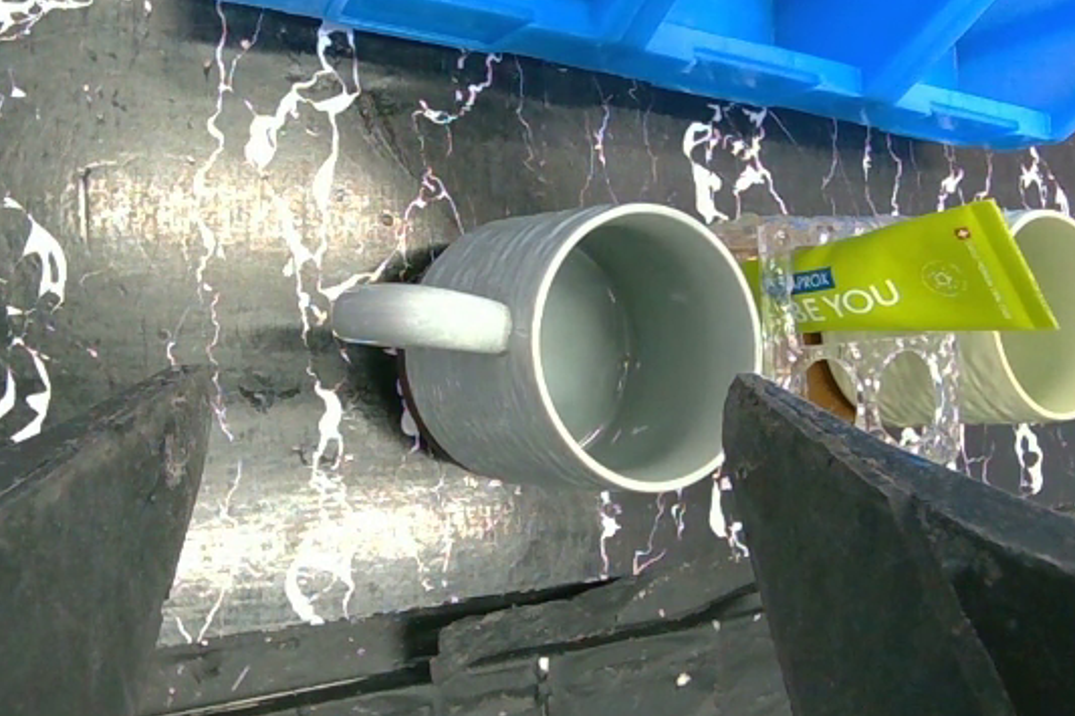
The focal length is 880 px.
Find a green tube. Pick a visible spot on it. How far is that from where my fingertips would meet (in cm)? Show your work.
Where the fingertips would meet: at (462, 390), depth ≈ 14.9 cm
Green tube: at (922, 277), depth ≈ 27.5 cm
Forward = object depth − fingertip depth = 27.5 − 14.9 = 12.6 cm
Right of the fingertips ≈ 14.4 cm
Down from the fingertips ≈ -2.1 cm
Total distance = √(forward² + right² + down²) = √(12.6² + 14.4² + (-2.1)²) = 19.2 cm
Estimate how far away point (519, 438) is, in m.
0.270
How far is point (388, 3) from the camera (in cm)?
31.4
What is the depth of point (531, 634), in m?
0.368
